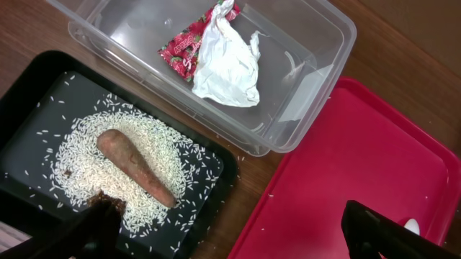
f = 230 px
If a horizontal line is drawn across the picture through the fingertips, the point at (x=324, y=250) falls below it.
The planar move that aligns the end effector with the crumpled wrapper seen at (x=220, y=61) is 0.5 in to the left and 0.7 in up.
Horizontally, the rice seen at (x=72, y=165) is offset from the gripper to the left.
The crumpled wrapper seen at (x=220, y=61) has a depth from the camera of 12.0 in.
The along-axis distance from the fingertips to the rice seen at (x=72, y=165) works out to 6.7 in.
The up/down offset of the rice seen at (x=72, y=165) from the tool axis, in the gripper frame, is 3.8 in down.
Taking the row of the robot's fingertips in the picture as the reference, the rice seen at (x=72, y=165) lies above it.
